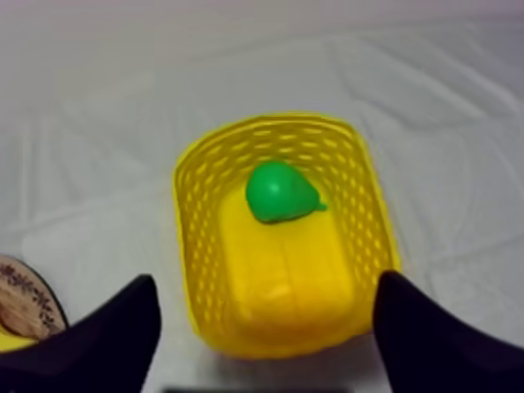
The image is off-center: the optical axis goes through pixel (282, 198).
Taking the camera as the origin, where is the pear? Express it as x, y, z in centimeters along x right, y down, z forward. (0.0, -0.3, 40.3)
